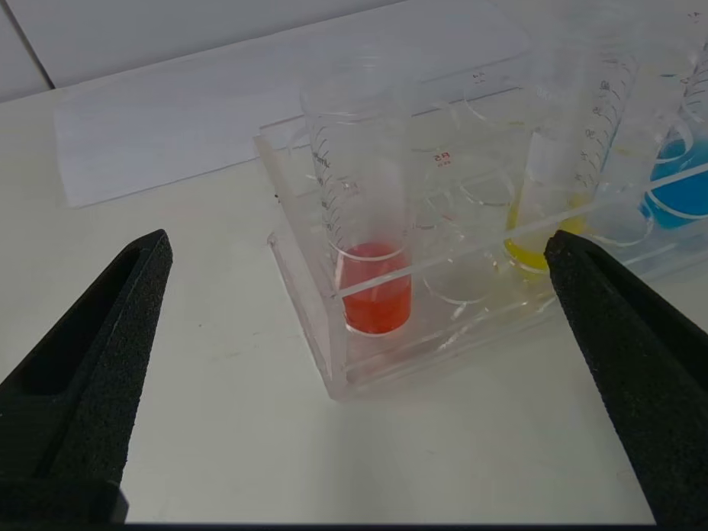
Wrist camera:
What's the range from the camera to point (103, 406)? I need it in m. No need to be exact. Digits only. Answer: 0.08
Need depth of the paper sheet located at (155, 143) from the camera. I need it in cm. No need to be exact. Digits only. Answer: 28
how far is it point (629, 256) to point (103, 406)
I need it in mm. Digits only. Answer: 240
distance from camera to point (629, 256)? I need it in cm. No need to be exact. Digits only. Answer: 24
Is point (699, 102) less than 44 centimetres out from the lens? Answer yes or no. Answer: yes
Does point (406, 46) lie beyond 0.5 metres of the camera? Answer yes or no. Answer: no
